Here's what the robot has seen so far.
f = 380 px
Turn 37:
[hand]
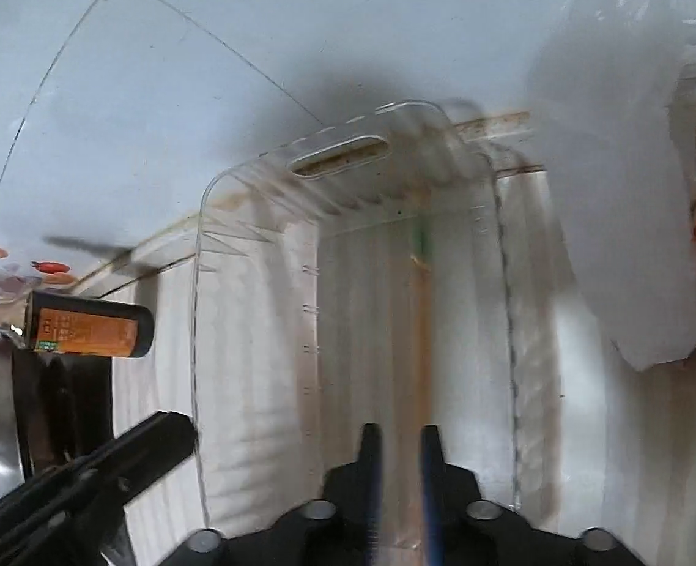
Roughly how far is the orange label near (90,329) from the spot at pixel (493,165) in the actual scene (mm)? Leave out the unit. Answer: 396
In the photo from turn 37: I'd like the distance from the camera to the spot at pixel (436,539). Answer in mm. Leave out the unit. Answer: 65
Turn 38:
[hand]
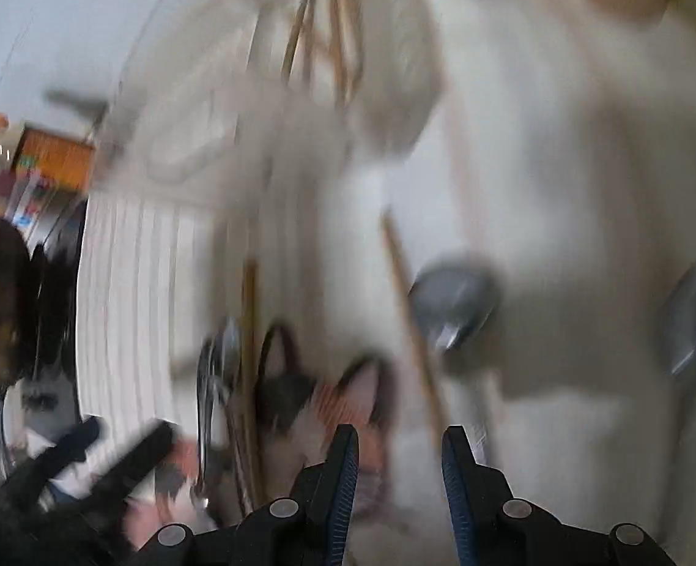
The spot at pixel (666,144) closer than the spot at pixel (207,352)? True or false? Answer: true
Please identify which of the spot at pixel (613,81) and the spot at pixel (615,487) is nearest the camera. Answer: spot at pixel (615,487)
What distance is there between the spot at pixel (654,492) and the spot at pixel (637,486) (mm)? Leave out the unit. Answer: 10
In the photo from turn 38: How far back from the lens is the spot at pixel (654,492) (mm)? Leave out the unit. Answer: 108
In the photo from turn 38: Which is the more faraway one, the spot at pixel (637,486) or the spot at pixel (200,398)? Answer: spot at pixel (200,398)
